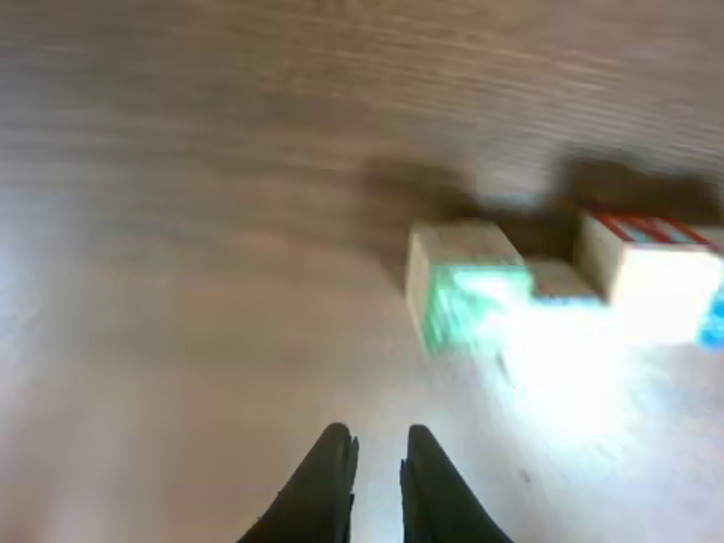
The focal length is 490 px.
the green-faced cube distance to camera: 13 cm
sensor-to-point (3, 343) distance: 17 cm
